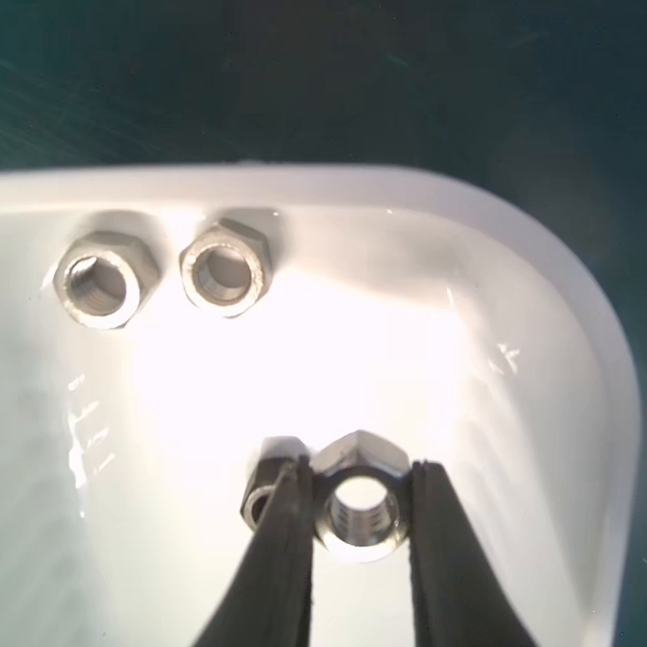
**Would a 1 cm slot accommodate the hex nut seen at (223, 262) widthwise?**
nope

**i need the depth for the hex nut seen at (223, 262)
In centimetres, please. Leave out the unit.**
12.5

